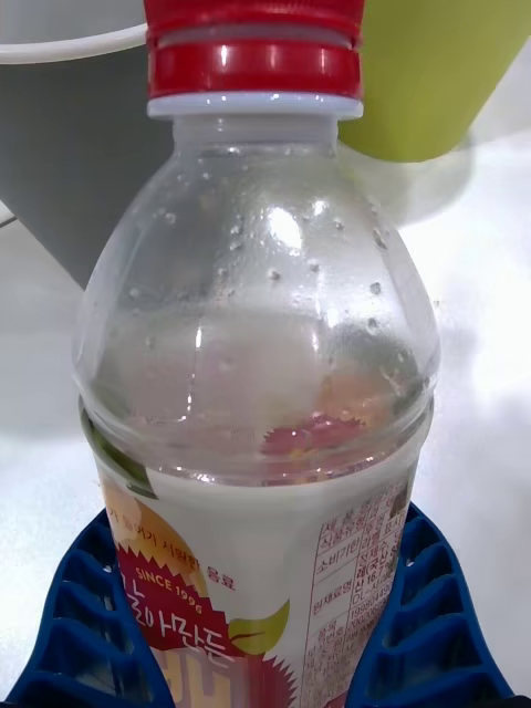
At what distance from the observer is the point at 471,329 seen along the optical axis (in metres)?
0.358

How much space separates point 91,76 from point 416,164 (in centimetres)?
35.7

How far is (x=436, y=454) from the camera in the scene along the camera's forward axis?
12.55 inches

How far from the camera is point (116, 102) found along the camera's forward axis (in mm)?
162

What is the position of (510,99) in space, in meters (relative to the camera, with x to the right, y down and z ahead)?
(0.264, -0.276, 0.461)

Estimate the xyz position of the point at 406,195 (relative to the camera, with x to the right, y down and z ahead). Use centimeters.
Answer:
(13.5, -15.3, 41.0)

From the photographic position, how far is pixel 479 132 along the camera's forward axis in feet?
1.452

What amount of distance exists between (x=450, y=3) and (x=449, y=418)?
28.6 cm

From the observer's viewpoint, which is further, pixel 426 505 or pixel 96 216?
pixel 426 505

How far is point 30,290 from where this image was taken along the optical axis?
361mm

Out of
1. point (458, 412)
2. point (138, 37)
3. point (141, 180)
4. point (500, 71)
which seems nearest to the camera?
point (138, 37)

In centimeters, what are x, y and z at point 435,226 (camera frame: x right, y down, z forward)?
(15.7, -12.0, 39.7)

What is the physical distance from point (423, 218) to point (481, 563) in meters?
0.289

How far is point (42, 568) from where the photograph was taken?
283 millimetres

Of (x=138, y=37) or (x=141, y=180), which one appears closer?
(x=138, y=37)

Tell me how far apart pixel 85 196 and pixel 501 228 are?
36.2 cm

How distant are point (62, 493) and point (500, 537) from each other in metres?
0.306

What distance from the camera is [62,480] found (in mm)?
304

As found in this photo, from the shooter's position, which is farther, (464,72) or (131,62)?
(464,72)

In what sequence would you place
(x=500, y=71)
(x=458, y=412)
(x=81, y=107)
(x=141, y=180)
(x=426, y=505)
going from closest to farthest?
(x=81, y=107) < (x=141, y=180) < (x=426, y=505) < (x=458, y=412) < (x=500, y=71)

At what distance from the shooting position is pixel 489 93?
14.98 inches

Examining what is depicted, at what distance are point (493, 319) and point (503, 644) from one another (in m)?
0.236

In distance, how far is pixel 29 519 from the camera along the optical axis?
0.294 meters
